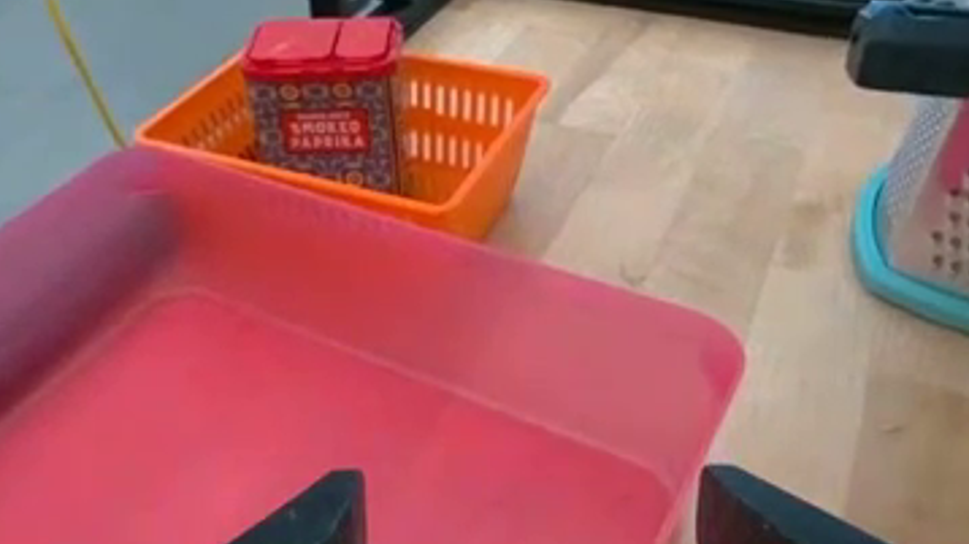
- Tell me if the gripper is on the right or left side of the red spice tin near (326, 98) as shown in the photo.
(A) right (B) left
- A
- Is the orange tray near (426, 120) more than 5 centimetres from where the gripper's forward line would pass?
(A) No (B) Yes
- A
